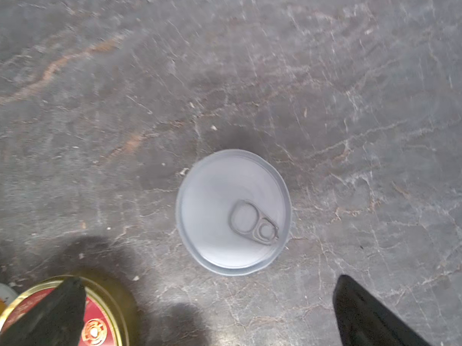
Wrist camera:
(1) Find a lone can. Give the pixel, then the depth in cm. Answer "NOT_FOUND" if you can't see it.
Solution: [232, 211], 17 centimeters
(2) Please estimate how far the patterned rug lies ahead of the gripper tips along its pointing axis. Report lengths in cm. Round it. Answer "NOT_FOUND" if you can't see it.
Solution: NOT_FOUND
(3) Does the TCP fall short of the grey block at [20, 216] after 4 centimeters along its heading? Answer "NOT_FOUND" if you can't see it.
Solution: NOT_FOUND
